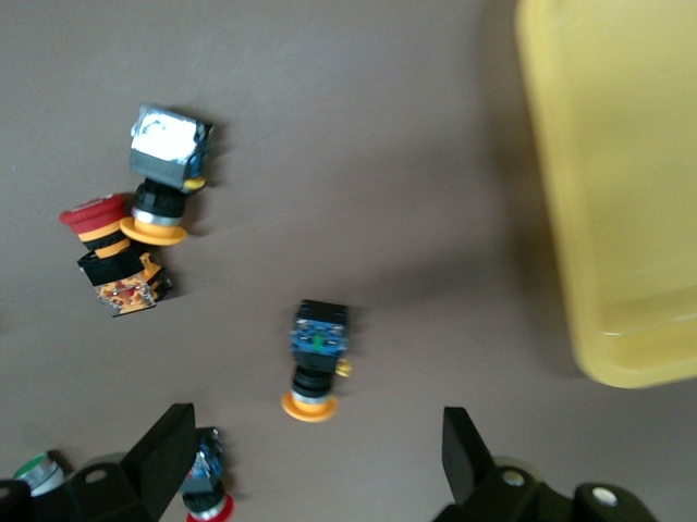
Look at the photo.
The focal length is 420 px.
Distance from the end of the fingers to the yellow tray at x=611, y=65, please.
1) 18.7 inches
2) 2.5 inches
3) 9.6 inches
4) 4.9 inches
3) 9.6 inches
